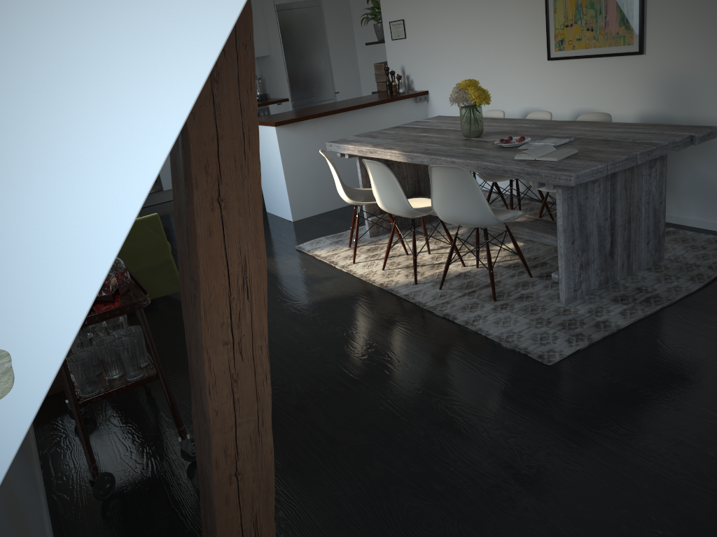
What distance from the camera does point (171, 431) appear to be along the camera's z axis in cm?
273

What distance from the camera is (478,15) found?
5260 mm

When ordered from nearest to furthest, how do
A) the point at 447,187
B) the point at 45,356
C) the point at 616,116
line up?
1. the point at 45,356
2. the point at 447,187
3. the point at 616,116

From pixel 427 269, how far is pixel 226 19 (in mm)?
3501

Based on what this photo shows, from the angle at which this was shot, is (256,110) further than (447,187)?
No

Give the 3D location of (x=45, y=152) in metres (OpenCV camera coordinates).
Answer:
(-0.31, -0.11, 0.61)

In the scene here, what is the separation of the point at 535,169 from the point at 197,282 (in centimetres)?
213

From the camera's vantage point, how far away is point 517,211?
3.61m

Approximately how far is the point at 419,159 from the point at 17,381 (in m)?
3.32

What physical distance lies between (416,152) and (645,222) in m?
1.38

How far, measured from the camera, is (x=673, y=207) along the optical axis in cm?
424

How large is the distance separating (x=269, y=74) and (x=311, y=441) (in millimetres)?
6574

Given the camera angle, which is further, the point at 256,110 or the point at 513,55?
the point at 513,55

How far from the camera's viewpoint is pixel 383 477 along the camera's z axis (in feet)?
7.36

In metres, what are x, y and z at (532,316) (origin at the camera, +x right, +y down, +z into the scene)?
(0.91, 0.25, 3.25)

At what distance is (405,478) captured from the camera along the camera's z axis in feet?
7.28

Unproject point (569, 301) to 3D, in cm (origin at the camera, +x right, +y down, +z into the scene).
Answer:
(113, 17, 331)

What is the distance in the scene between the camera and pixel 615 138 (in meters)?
3.38

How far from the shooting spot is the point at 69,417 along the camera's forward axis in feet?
9.72

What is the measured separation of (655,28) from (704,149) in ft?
2.77

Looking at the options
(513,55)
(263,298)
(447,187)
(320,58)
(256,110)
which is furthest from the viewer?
(320,58)

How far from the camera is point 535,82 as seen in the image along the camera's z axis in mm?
4951

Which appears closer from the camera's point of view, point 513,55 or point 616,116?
point 616,116
